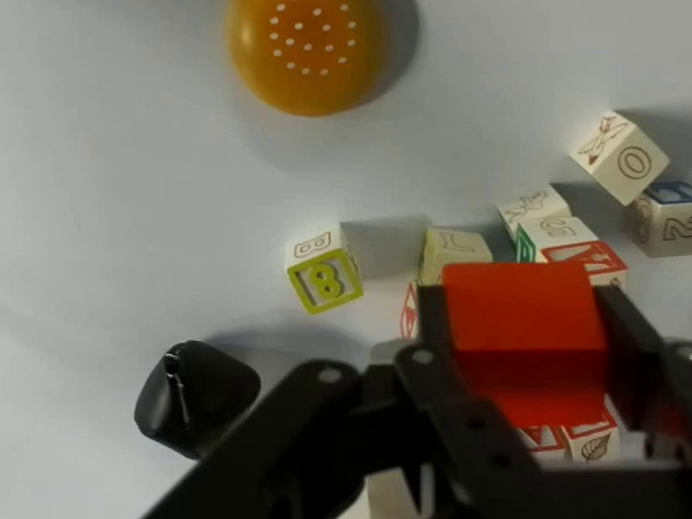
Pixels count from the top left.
- To slide the lettered block at [621, 156] toward the centre of the photo, which side of it should I push, right or left?
= right
- Sweeping the gripper from the image's right edge toward its left edge, which object does it meet first, the orange block at [530, 346] or the small letter block at [323, 269]?
= the orange block
- After rotating the frame by 180°, which direction from the small letter block at [323, 269], left or right, would you look to find the orange block at [530, 346]?
= left
- Were the photo printed and hung upside down on a wall, which of the lettered block at [621, 156] or the orange block at [530, 346] would be seen nearer the floor?
= the lettered block
